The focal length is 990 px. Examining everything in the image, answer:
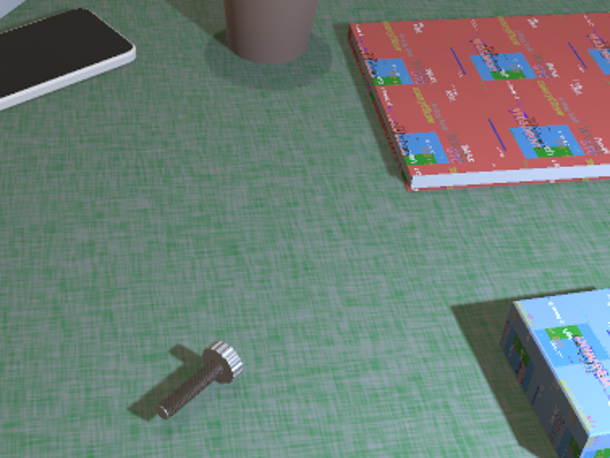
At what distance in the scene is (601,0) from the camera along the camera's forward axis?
739 mm

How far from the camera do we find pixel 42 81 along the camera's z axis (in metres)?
0.602

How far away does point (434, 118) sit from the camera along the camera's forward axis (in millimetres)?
592

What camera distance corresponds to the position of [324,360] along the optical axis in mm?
461

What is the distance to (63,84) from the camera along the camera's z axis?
61.0 cm

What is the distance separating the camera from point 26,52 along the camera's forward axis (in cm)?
62.5

